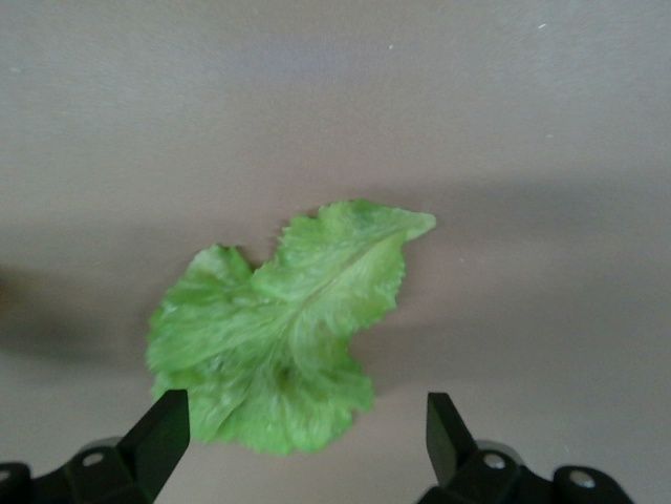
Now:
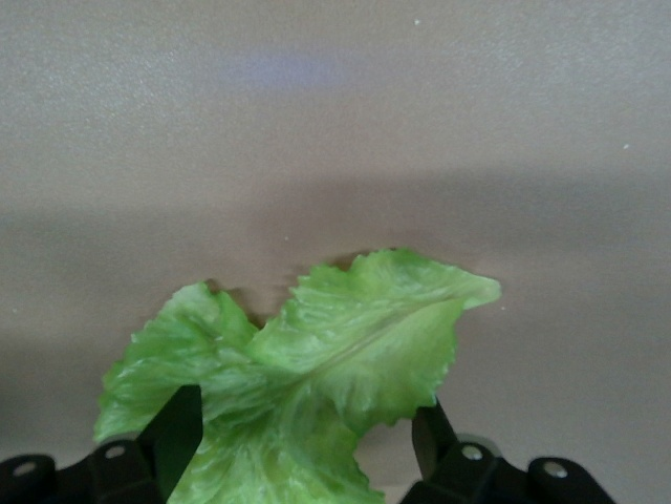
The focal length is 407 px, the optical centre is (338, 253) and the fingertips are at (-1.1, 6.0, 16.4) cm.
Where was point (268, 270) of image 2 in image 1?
[263, 226]
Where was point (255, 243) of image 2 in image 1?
[252, 207]
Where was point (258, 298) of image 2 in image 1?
[256, 249]
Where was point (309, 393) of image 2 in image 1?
[305, 318]
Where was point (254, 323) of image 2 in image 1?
[255, 268]
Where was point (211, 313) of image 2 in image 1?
[222, 271]
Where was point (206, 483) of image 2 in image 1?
[232, 395]
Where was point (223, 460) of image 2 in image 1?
[245, 378]
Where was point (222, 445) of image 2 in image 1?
[243, 368]
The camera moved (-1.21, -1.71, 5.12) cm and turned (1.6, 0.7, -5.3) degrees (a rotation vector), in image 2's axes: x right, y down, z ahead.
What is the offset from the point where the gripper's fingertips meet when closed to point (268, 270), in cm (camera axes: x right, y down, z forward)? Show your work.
Match in image 1: (263, 226)
Lens distortion: small
Corrected for the turn = (263, 226) rotated by (-1.6, -0.7, 5.3) degrees = (260, 230)
Shift in y = 230 − 270 = -40 px
Pixels from centre = 230 − 253 = -23 px
Depth = (focal length × move down − pixels from centre × move ahead) ÷ shift = (407 × (-1.71) − (-23) × 5.12) ÷ (-40) = (-695.97 − (-117.76)) ÷ (-40) = -578.21 ÷ (-40) = 14.5 cm
Right of the camera = (x − centre x) × depth ÷ focal length = (268 − 338) × 14.5 ÷ 407 = -2.5 cm
Down from the camera = (y − centre y) × depth ÷ focal length = (270 − 253) × 14.5 ÷ 407 = 0.6 cm
From the fingertips = (right, down, depth) − fingertips = (-2.5, 0.6, 14.5) − (-1.1, 6.0, 16.4) = (-1.4, -5.4, -1.9) cm
Would closing now pinch that exact spot? no
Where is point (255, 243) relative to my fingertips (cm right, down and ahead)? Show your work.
Match in image 1: (252, 207)
Lens distortion: small
Corrected for the turn = (252, 207) rotated by (-1.6, -0.7, 5.3) degrees = (251, 210)
Shift in y = 210 − 243 = -33 px
Pixels from centre = 210 − 253 = -43 px
Depth = (focal length × move down − pixels from centre × move ahead) ÷ shift = (407 × (-1.71) − (-43) × 5.12) ÷ (-33) = (-695.97 − (-220.16)) ÷ (-33) = -475.81 ÷ (-33) = 14.4 cm
Right of the camera = (x − centre x) × depth ÷ focal length = (255 − 338) × 14.4 ÷ 407 = -2.9 cm
Down from the camera = (y − centre y) × depth ÷ focal length = (243 − 253) × 14.4 ÷ 407 = -0.4 cm
From the fingertips = (right, down, depth) − fingertips = (-2.9, -0.4, 14.4) − (-1.1, 6.0, 16.4) = (-1.8, -6.4, -2.0) cm
Would closing now pinch that exact spot? no
